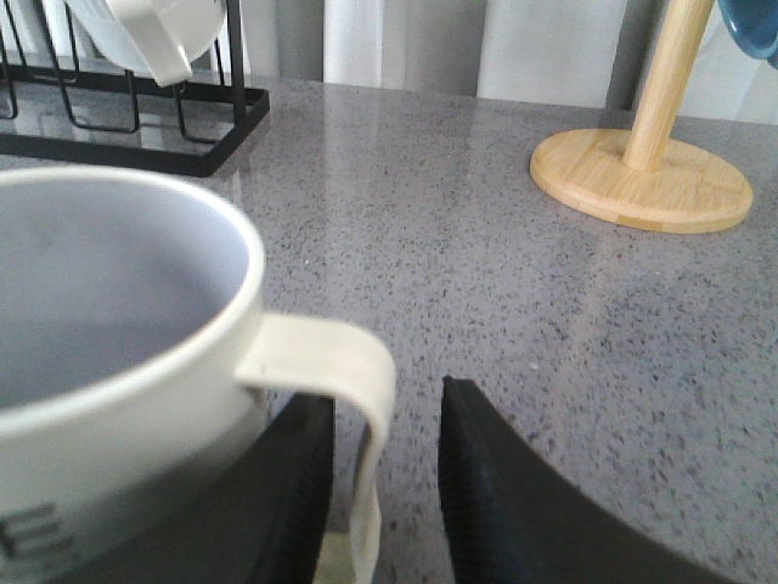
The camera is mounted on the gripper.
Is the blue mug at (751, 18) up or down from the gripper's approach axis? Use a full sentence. In the end effector's frame, the vertical direction toward the blue mug at (751, 18) is up.
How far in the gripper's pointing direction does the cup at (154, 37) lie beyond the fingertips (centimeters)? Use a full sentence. Measured along the approach axis, the fingertips are short of the cup at (154, 37) by 22.1 centimeters.
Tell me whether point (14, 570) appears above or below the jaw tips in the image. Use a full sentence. Point (14, 570) appears below the jaw tips in the image.
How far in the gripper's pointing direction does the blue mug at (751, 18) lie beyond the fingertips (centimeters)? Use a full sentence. Measured along the approach axis, the fingertips are short of the blue mug at (751, 18) by 25.2 centimeters.
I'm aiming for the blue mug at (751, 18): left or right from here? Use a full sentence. For alignment with the blue mug at (751, 18), the direction of travel is right.
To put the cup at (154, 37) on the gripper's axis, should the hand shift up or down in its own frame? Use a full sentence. In gripper coordinates, the vertical direction toward the cup at (154, 37) is up.
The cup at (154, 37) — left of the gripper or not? Yep.
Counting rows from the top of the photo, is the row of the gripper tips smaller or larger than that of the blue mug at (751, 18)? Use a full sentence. The row number is larger for the gripper tips.
